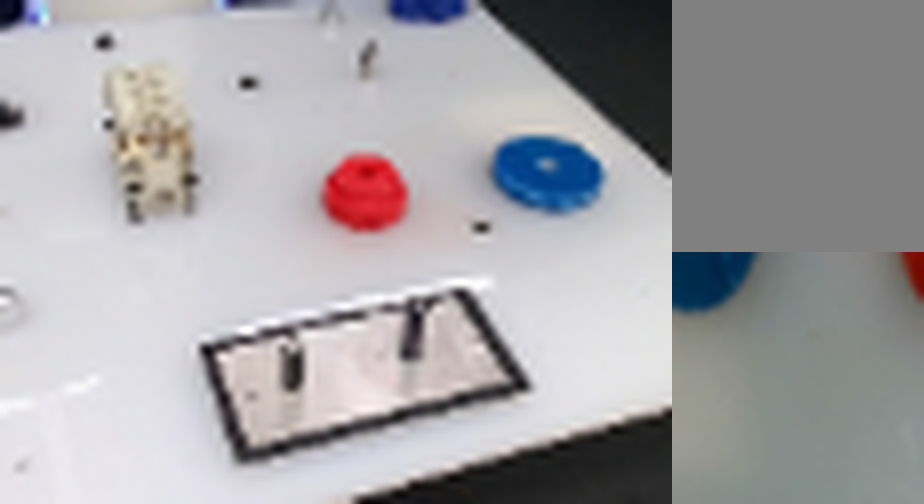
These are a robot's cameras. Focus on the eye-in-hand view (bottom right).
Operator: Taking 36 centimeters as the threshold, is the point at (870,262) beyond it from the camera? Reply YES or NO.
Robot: NO.
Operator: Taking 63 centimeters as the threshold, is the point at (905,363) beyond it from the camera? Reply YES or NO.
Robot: NO.
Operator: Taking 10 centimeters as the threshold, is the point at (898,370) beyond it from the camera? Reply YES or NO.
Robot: YES.
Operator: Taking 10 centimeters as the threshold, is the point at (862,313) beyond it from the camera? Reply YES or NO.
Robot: YES.
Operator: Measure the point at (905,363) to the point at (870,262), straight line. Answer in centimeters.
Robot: 5.3 centimeters.
